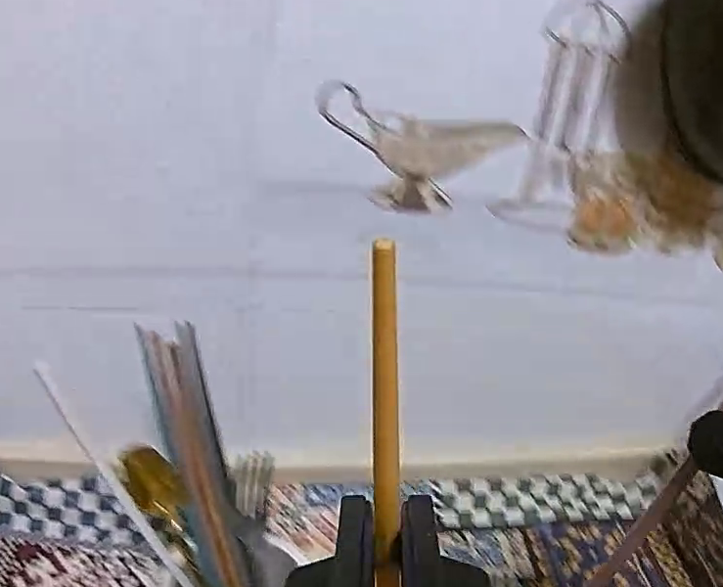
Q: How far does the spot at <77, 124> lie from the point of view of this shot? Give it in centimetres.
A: 33.2 cm
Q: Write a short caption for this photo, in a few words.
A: Robot gripper at work over a tabletop
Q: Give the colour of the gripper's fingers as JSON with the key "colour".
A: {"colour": "black"}
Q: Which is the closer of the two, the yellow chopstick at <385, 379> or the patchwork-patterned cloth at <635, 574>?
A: the yellow chopstick
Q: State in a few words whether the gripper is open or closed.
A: Closed around a stick
